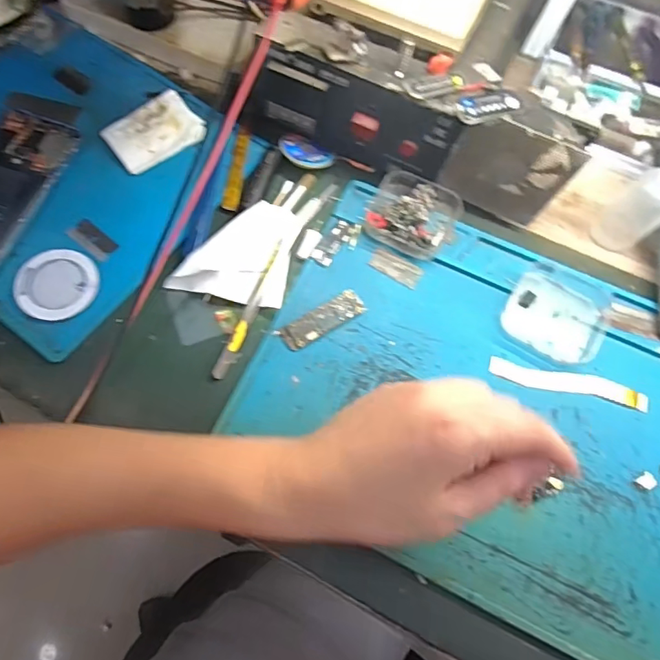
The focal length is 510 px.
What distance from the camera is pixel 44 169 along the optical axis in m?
0.368

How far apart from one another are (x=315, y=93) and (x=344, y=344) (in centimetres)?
18.7

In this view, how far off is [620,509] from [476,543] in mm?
94

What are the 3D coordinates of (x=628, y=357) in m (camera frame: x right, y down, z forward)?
(0.201, 0.017, 0.392)

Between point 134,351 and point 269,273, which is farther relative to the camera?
point 269,273

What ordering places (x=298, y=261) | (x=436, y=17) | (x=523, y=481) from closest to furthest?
(x=523, y=481) < (x=298, y=261) < (x=436, y=17)

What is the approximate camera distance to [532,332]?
1.289ft

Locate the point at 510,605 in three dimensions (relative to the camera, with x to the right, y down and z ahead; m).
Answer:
(0.098, 0.156, 0.319)

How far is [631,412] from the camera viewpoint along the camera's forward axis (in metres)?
0.380

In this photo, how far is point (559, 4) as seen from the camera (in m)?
0.464

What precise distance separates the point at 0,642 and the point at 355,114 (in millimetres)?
1195

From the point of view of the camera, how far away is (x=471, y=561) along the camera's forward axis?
1.070 ft

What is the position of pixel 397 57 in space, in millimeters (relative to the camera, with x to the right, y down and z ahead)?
(43, -190, 359)

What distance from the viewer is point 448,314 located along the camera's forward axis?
1.273 feet

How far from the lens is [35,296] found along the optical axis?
0.333m

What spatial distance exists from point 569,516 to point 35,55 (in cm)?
54.4

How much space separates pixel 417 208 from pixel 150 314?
0.214m

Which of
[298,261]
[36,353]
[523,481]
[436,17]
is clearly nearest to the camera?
[523,481]

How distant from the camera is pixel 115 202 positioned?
37.7cm

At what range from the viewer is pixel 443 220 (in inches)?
16.16

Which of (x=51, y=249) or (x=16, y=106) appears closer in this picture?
(x=51, y=249)

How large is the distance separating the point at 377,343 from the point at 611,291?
0.602 feet
